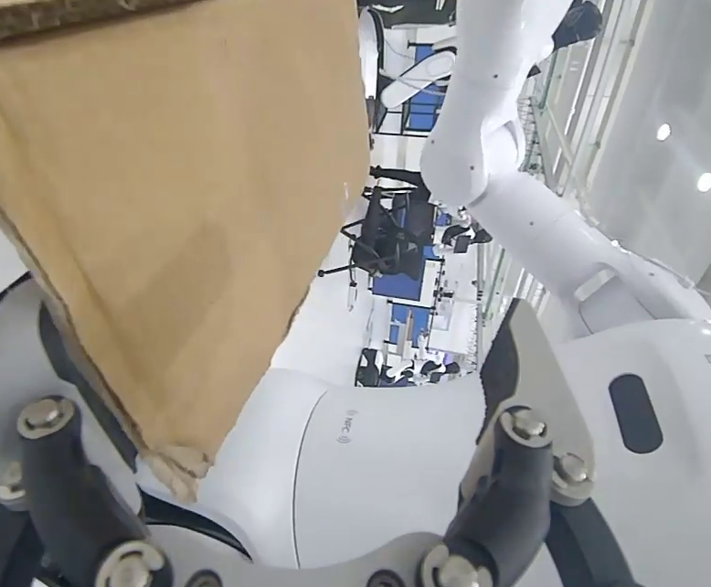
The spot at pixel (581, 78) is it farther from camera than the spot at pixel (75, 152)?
Yes.
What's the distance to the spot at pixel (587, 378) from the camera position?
About 36.9 cm.
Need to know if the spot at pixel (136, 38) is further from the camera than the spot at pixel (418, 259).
No.
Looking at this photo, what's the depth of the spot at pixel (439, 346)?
About 564.8 cm.
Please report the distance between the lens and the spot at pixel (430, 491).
About 34.3 cm.
